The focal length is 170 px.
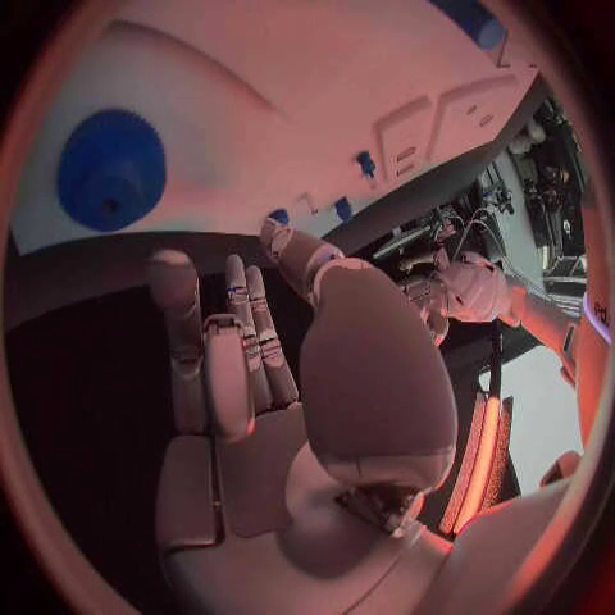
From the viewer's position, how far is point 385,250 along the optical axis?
155.7 cm

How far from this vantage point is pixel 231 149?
0.09m

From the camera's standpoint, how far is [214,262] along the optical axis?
0.24 meters

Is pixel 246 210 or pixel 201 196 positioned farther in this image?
pixel 246 210

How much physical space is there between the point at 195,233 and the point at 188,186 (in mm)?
64

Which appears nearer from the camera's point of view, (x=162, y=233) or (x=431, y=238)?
(x=162, y=233)

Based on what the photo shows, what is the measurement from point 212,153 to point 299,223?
0.537 feet

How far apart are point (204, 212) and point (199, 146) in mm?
60

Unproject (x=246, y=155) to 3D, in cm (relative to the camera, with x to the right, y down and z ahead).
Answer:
(-3.8, -8.1, 9.6)

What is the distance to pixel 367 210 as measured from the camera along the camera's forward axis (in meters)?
0.30

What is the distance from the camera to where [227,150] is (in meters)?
0.09

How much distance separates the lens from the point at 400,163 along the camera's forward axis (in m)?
0.16

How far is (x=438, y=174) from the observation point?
22.8 cm

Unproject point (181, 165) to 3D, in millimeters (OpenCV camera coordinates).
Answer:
(-74, -68, 76)

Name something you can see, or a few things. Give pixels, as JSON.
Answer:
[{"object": "blue gear", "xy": [112, 168]}]

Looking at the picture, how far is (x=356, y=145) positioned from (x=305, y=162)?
5.0 centimetres

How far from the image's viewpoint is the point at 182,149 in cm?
6.7

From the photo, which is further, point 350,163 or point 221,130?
point 350,163
